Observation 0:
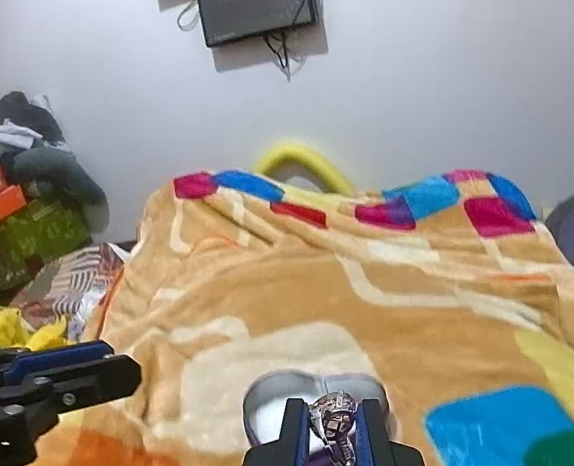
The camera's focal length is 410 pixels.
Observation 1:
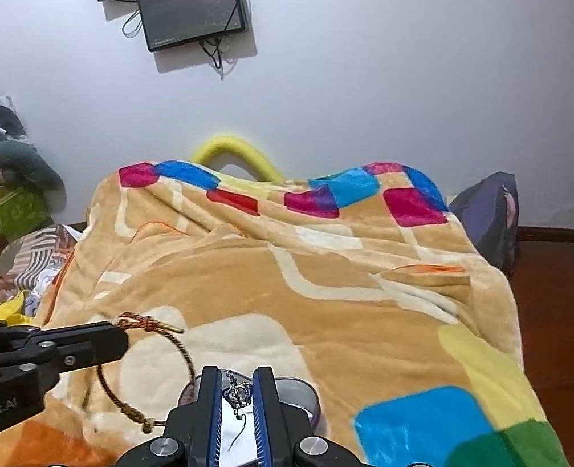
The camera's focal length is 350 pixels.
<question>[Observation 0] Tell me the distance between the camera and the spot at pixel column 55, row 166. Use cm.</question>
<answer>Approximately 158 centimeters</answer>
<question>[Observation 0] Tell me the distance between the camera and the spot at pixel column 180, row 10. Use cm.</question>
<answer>Approximately 139 centimeters</answer>
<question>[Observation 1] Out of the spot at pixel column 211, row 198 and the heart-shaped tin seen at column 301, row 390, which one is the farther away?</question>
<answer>The spot at pixel column 211, row 198</answer>
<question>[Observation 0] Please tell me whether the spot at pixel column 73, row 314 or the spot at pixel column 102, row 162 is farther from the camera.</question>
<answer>The spot at pixel column 102, row 162</answer>
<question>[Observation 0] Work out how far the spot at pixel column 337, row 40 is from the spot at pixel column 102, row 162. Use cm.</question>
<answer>Approximately 112 centimeters</answer>
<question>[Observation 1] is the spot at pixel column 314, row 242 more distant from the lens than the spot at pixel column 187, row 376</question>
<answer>Yes</answer>
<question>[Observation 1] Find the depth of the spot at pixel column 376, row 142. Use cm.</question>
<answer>Approximately 139 centimeters</answer>
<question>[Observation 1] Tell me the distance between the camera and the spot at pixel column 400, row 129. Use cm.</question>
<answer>Approximately 135 centimeters</answer>
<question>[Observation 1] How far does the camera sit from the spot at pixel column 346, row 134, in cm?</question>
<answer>Approximately 138 centimeters</answer>
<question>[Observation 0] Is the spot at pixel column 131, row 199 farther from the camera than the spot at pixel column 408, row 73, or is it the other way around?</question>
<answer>The spot at pixel column 131, row 199</answer>
